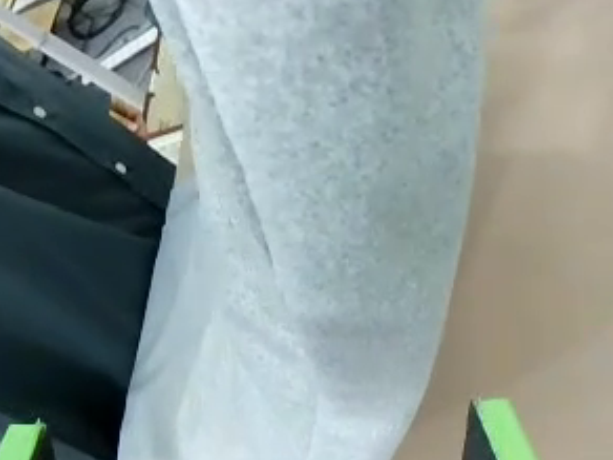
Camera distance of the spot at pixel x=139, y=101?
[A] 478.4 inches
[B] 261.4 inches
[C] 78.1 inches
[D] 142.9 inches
[C] 78.1 inches
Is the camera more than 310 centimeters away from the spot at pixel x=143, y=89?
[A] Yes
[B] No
[B] No
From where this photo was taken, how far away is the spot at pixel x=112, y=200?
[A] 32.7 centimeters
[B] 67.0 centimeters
[B] 67.0 centimeters
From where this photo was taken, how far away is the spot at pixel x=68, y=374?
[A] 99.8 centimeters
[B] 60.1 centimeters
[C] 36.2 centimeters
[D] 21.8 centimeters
[B] 60.1 centimeters
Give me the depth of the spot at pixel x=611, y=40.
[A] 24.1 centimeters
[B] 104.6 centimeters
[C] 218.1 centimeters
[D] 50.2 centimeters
[D] 50.2 centimeters
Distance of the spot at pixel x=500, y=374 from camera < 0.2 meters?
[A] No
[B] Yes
[A] No
